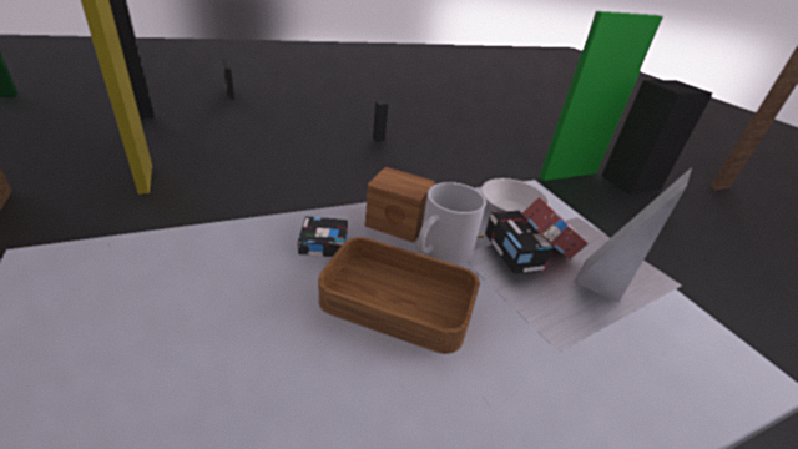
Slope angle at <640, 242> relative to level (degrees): 90°
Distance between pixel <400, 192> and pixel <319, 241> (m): 0.15 m
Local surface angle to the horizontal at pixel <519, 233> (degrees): 0°
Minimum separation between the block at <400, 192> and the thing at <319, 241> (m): 0.03 m
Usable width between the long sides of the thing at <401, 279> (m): 0.11 m
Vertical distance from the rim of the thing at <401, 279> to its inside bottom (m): 0.03 m
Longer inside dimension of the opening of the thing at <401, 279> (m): 0.19 m
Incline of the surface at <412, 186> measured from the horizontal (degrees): 0°
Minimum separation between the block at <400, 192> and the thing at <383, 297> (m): 0.07 m
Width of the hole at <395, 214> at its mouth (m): 0.04 m
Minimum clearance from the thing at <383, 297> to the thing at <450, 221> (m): 0.01 m
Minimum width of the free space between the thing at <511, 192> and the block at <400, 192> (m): 0.11 m
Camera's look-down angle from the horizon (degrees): 35°
